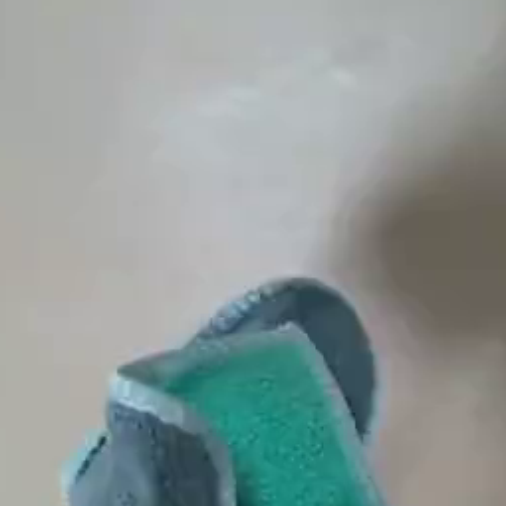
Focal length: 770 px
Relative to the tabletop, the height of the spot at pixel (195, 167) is 0 centimeters.
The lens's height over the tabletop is 33 centimeters.
